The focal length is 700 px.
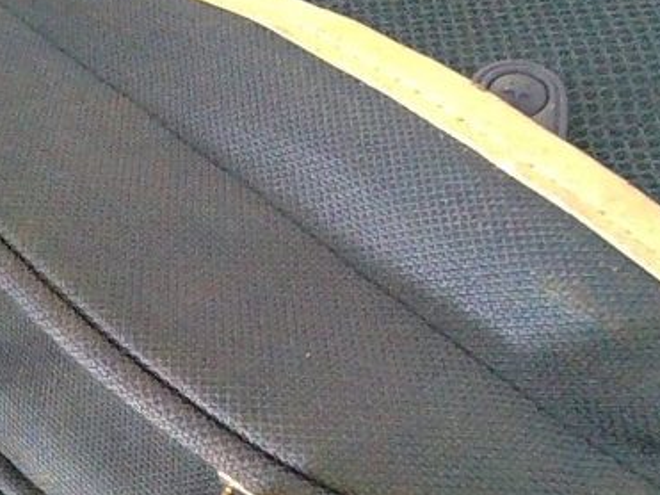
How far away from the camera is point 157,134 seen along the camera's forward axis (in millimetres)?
121

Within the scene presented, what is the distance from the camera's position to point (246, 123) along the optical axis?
11.5cm

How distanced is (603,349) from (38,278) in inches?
3.22

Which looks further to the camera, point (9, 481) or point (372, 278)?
point (9, 481)

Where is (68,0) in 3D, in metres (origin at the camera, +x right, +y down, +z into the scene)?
(-0.052, -0.049, 0.139)

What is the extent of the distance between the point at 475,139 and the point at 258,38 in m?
0.043

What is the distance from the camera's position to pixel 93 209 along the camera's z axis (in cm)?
11.2

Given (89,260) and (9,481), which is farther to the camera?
(9,481)

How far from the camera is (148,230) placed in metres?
0.109

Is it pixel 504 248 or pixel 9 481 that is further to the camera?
pixel 9 481

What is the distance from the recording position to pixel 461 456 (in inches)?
3.44

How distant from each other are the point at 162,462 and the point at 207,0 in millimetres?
83

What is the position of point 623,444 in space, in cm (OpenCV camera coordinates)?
(3.6, 2.4, 8.9)

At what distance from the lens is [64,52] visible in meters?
0.135

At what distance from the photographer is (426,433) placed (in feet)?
0.293

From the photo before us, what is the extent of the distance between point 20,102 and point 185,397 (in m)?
0.068

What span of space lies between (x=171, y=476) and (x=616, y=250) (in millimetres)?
75

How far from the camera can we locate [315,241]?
107 mm

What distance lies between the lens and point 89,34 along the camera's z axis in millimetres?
134

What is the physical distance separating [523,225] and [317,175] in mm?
30

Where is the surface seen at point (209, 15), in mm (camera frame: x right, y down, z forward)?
(-22, -42, 128)
